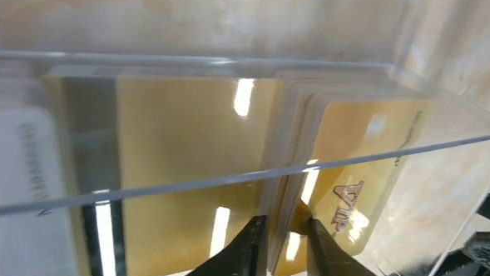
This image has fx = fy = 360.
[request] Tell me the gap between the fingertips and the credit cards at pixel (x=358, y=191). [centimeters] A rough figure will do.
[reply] It measures 3cm.
